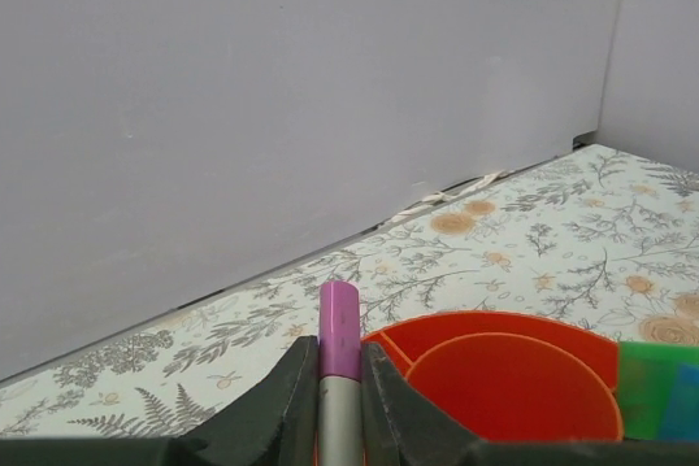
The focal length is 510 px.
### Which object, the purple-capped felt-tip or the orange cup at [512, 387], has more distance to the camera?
orange cup

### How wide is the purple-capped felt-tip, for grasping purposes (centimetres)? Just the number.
1

